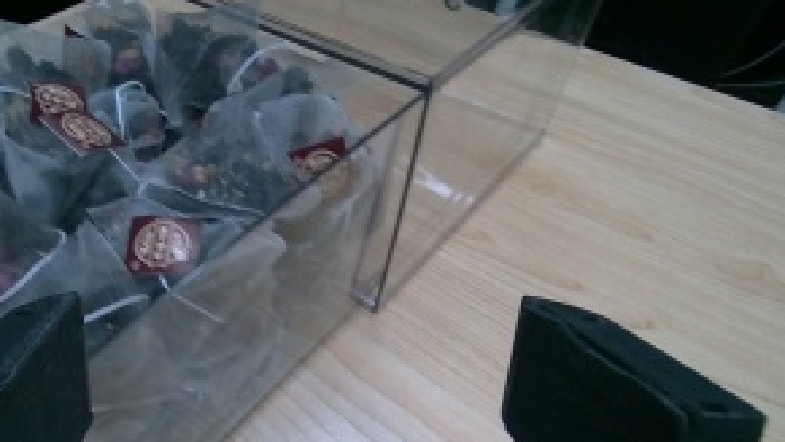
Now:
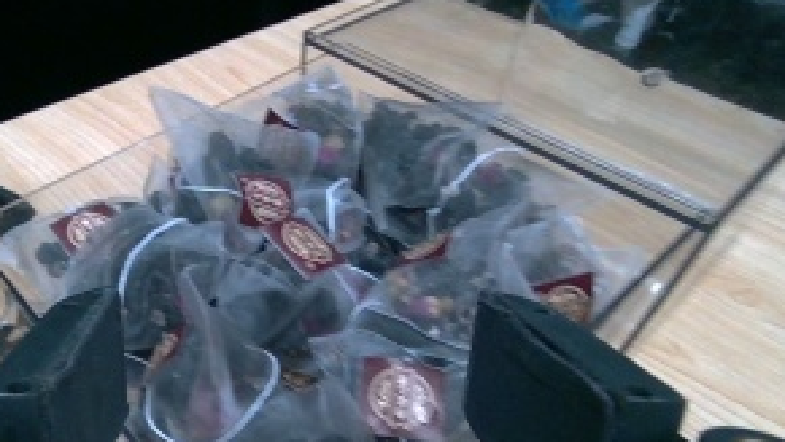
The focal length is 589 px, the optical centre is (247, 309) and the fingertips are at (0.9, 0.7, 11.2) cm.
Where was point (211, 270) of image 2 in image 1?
[1, 161]
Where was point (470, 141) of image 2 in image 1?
[252, 43]
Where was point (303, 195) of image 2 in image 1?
[97, 98]
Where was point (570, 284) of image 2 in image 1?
[324, 149]
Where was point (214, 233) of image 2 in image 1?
out of view
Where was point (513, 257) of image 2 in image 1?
[263, 124]
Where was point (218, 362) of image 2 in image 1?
out of view
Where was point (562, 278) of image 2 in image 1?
[315, 144]
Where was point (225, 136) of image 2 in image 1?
[23, 51]
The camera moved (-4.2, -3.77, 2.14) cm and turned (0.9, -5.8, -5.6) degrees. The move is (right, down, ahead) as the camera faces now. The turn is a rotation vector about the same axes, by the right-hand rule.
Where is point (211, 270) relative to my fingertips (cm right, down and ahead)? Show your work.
Same point in image 1: (1, 161)
Lens distortion: small
With the camera's turn undone = (1, 161) rotated by (-0.9, 5.8, 5.6) degrees = (83, 156)
Disparity in x = 83 - 211 = -128 px
Pixels from centre = 83 - 247 = -164 px
Depth = (focal length * move right - pixels from centre * move ahead) / disparity = (589 * (-4.2) - (-164) * 2.14) / (-128) = (-2473.8 - (-350.96)) / (-128) = -2122.84 / (-128) = 16.6 cm
Right of the camera = (x - centre x) * depth / focal length = (211 - 247) * 16.6 / 589 = -1.0 cm
Down from the camera = (y - centre y) * depth / focal length = (270 - 309) * 16.6 / 589 = -1.1 cm
From the fingertips = (right, down, depth) - fingertips = (-1.0, -1.1, 16.6) - (0.9, 0.7, 11.2) = (-1.9, -1.8, 5.4) cm
Between the fingers? no
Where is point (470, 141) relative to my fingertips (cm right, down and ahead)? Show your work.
Same point in image 1: (252, 43)
Lens distortion: small
With the camera's turn undone = (252, 43) rotated by (-0.9, 5.8, 5.6) degrees = (337, 57)
Disparity in x = 337 - 470 = -133 px
Pixels from centre = 337 - 247 = 90 px
Depth = (focal length * move right - pixels from centre * move ahead) / disparity = (589 * (-4.2) - 90 * 2.14) / (-133) = (-2473.8 - 192.6) / (-133) = -2666.4 / (-133) = 20.0 cm
Right of the camera = (x - centre x) * depth / focal length = (470 - 247) * 20.0 / 589 = 7.6 cm
Down from the camera = (y - centre y) * depth / focal length = (141 - 309) * 20.0 / 589 = -5.7 cm
From the fingertips = (right, down, depth) - fingertips = (7.6, -5.7, 20.0) - (0.9, 0.7, 11.2) = (6.7, -6.4, 8.8) cm
Between the fingers? no
